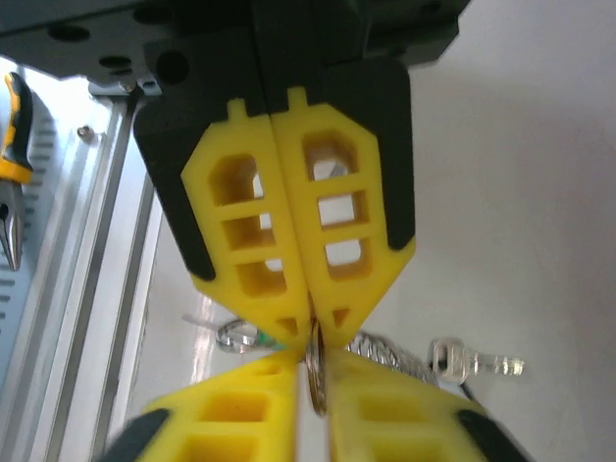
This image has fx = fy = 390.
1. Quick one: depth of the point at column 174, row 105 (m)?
About 0.072 meters
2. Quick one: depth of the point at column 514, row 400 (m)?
About 0.221 meters
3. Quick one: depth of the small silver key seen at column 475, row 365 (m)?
About 0.228 meters
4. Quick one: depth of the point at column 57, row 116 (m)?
About 0.306 meters
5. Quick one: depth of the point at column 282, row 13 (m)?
About 0.065 meters
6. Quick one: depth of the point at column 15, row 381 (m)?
About 0.253 meters
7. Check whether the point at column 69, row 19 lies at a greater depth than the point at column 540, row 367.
No
